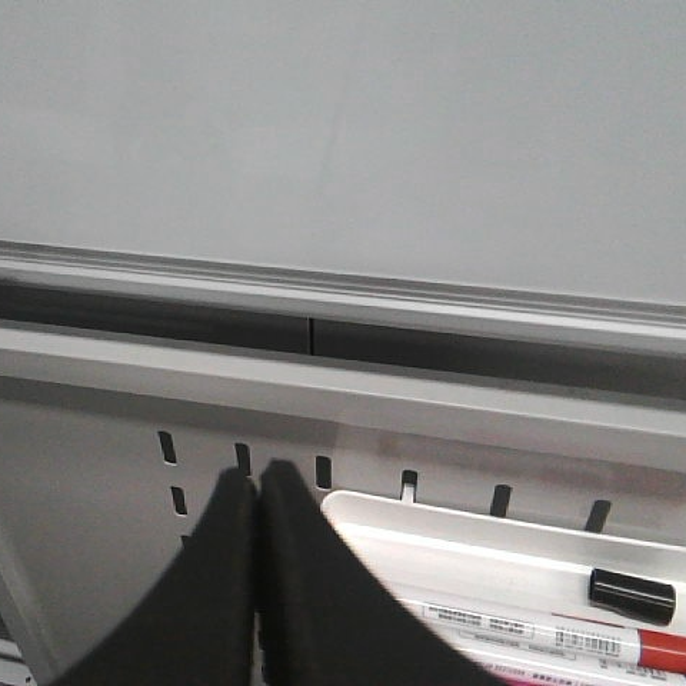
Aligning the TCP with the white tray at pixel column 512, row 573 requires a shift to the right.
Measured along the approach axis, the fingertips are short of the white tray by 160 mm.
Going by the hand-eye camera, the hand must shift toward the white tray down.
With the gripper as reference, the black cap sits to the right.
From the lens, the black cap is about 301 mm away.
